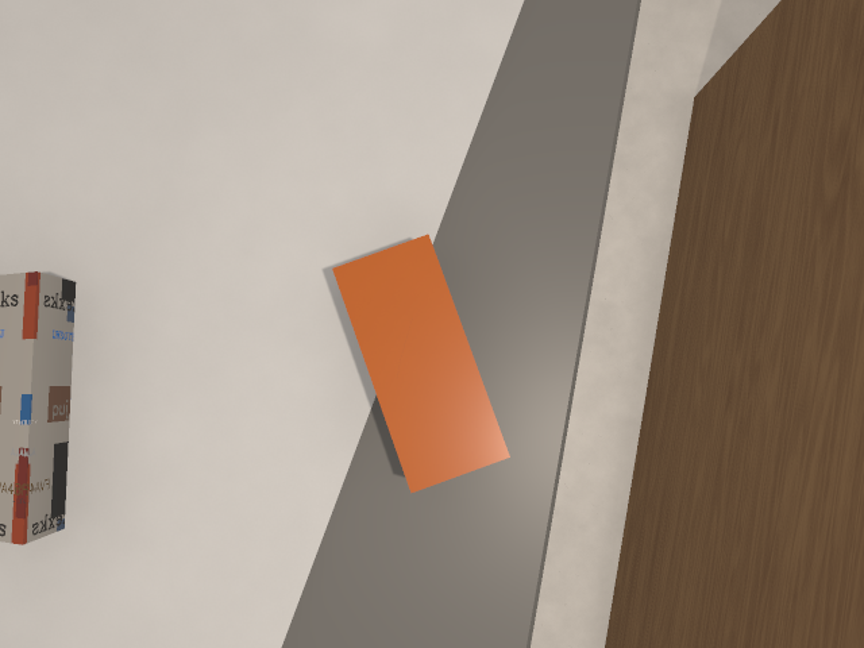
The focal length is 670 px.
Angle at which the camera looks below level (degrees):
85
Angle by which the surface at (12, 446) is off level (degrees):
24
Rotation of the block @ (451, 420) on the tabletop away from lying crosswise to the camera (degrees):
70
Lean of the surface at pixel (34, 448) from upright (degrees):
2
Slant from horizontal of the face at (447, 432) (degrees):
0
